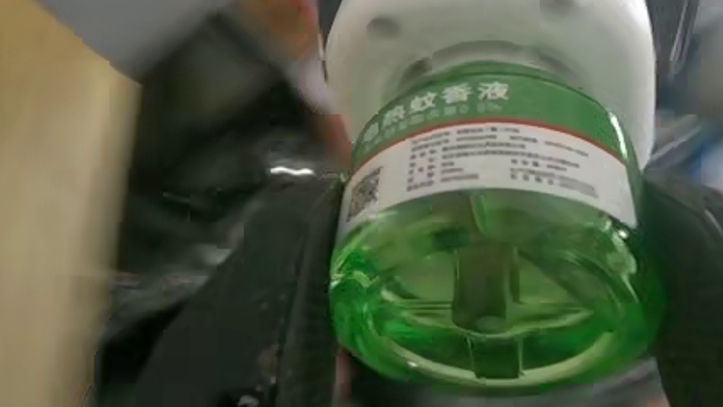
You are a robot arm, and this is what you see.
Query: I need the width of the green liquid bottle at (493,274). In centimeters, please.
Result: ~3.5 cm.
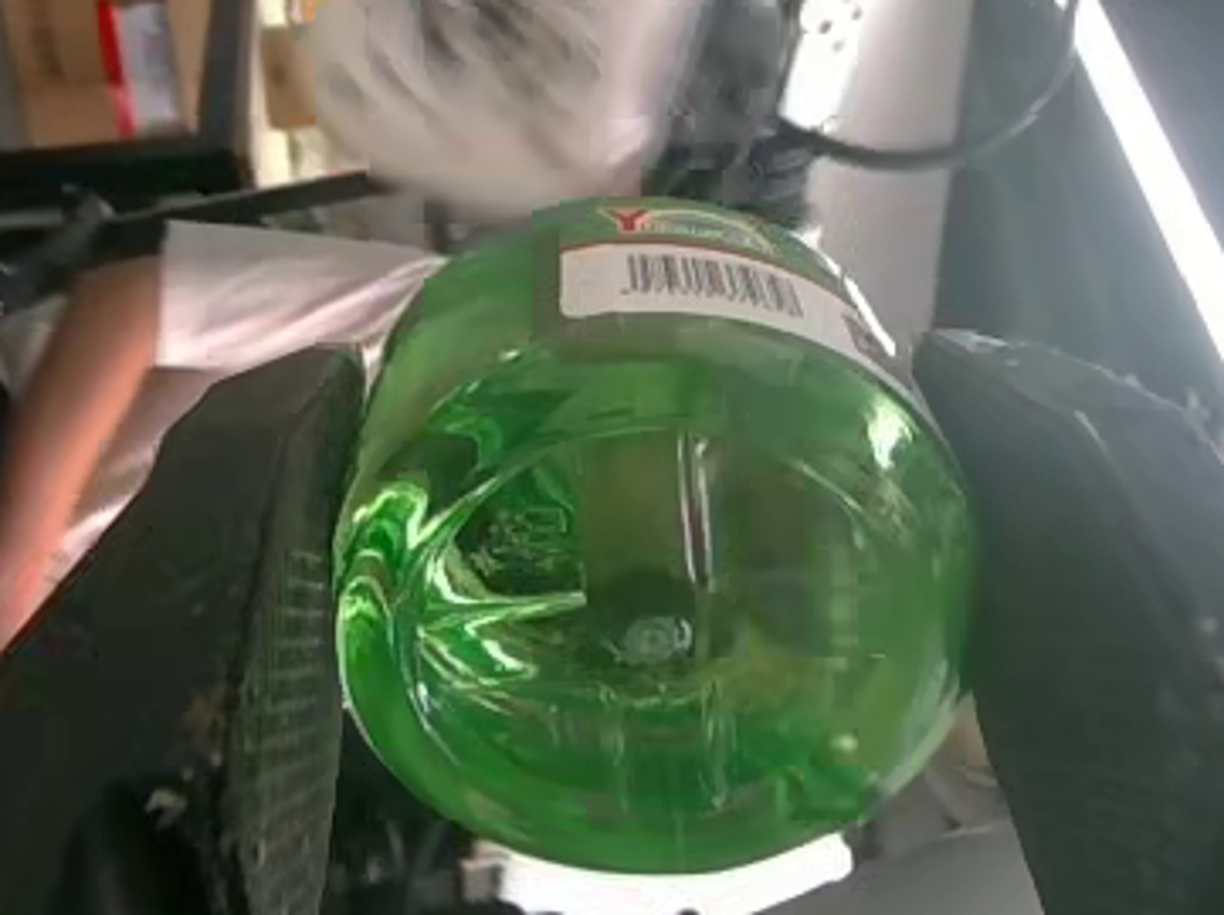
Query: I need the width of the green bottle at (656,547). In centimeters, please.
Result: ~4.0 cm.
